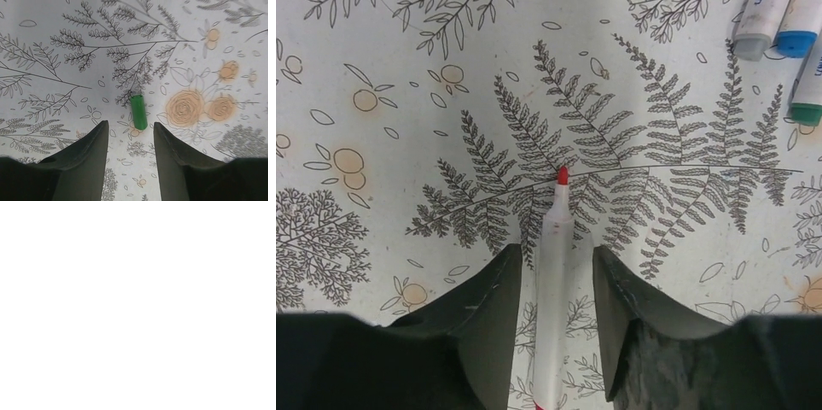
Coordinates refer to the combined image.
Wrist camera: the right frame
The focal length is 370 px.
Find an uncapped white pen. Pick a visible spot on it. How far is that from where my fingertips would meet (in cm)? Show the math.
Where the fingertips would meet: pixel (557, 255), depth ~ 14.9 cm
Uncapped white pen: pixel (553, 256), depth ~ 15.2 cm
Forward = object depth - fingertip depth = 15.2 - 14.9 = 0.3 cm
Right of the fingertips ~ -0.2 cm
Down from the fingertips ~ 0.1 cm
Total distance = sqrt(forward**2 + right**2 + down**2) = sqrt(0.3**2 + (-0.2)**2 + 0.1**2) = 0.4 cm
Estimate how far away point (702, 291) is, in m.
0.164
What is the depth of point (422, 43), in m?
0.132
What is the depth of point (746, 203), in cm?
15.5
